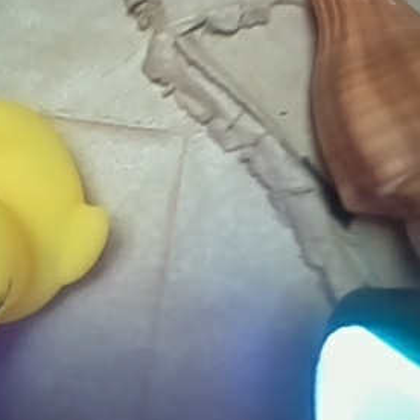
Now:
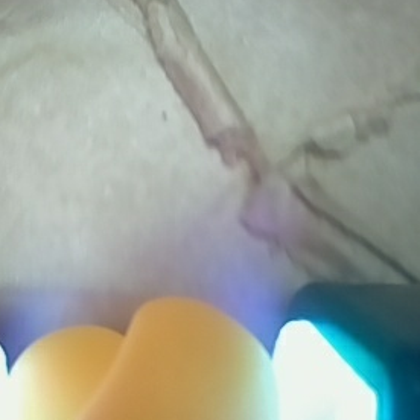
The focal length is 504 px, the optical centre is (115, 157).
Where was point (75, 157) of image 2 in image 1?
[28, 12]
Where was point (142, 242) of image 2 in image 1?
[69, 79]
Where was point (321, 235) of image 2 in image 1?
[203, 89]
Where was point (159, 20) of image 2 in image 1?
out of view
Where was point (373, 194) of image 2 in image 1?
[247, 65]
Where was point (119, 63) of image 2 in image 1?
out of view
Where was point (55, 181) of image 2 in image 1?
[10, 28]
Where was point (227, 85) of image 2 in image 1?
out of view
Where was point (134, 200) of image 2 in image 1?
[68, 47]
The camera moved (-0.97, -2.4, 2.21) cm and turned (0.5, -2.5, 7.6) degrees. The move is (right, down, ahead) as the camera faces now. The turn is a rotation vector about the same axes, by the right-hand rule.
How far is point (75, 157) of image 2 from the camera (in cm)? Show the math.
Match in image 1: (28, 12)
Lens distortion: small
With the camera's turn undone = (28, 12) rotated by (-0.5, 2.5, -7.6) degrees = (33, 29)
Disparity in y = 29 - 157 = -128 px
Pixels from centre = 29 - 157 = -128 px
Depth = (focal length · move down - pixels from centre · move ahead) / disparity = (504 · (-2.4) - (-128) · 2.21) / (-128) = (-1209.6 - (-282.88)) / (-128) = -926.72 / (-128) = 7.2 cm
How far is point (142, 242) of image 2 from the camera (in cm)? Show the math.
Match in image 1: (69, 79)
Lens distortion: small
With the camera's turn undone = (69, 79) rotated by (-0.5, 2.5, -7.6) degrees = (82, 89)
Disparity in y = 89 - 242 = -153 px
Pixels from centre = 89 - 157 = -68 px
Depth = (focal length · move down - pixels from centre · move ahead) / disparity = (504 · (-2.4) - (-68) · 2.21) / (-153) = (-1209.6 - (-150.28)) / (-153) = -1059.32 / (-153) = 6.9 cm
